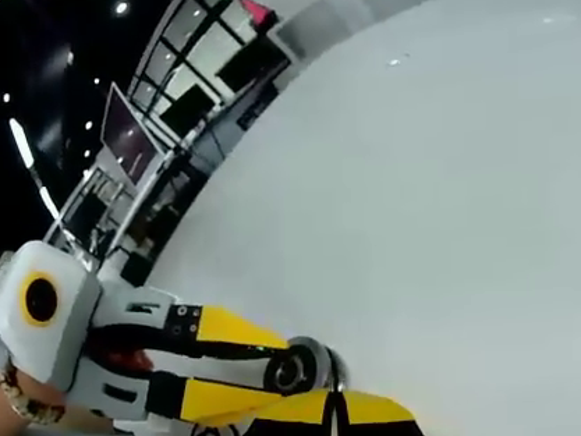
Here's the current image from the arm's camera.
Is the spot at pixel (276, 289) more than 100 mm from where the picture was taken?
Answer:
Yes
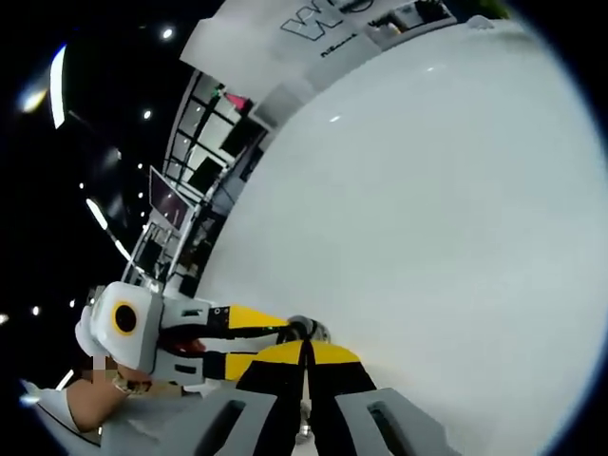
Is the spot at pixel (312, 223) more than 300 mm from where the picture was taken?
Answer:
No
